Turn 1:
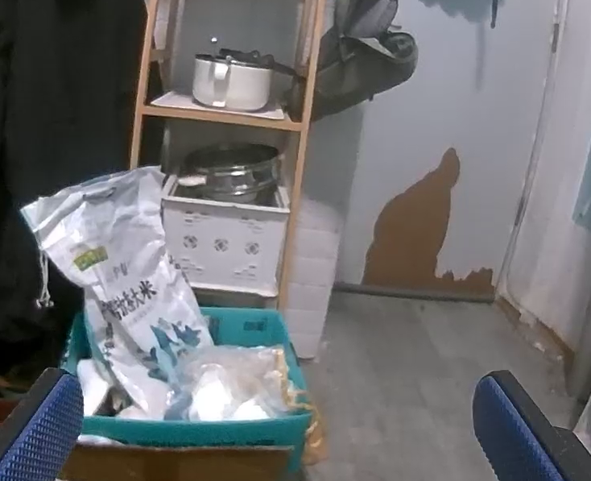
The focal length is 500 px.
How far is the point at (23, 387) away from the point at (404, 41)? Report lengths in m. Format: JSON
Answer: {"answer_m": 1.01}
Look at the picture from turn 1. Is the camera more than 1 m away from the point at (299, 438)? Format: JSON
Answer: {"answer": false}
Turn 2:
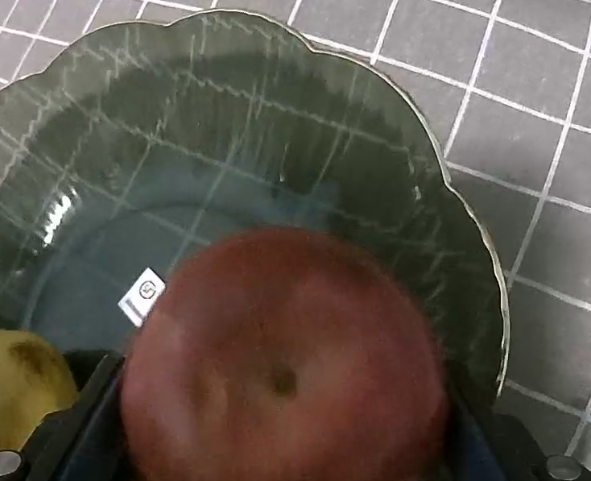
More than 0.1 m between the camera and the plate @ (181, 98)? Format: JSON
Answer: {"answer": true}
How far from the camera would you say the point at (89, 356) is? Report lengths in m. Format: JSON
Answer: {"answer_m": 0.19}
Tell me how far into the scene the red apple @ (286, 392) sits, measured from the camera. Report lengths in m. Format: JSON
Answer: {"answer_m": 0.08}
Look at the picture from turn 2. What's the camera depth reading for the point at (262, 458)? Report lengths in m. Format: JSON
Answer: {"answer_m": 0.08}
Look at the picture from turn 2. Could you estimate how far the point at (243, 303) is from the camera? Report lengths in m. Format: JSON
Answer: {"answer_m": 0.09}
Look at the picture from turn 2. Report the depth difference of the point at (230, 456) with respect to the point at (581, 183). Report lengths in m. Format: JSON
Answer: {"answer_m": -0.08}
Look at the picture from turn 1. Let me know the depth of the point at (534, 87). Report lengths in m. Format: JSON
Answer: {"answer_m": 1.63}
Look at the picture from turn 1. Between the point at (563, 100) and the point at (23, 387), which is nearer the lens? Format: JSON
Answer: {"answer": "point at (23, 387)"}
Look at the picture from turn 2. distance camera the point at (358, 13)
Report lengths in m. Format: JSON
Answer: {"answer_m": 0.19}
